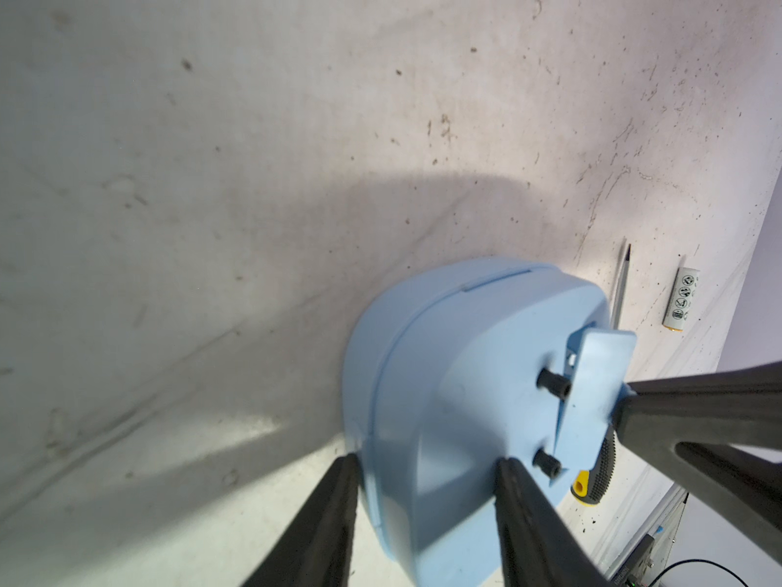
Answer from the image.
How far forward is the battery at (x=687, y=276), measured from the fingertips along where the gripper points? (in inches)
7.0
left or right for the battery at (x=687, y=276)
right
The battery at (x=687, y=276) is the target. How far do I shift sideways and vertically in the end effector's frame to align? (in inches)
8.1 right and 0.9 down
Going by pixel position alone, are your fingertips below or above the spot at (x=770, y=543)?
above
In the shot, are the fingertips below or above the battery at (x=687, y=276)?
below
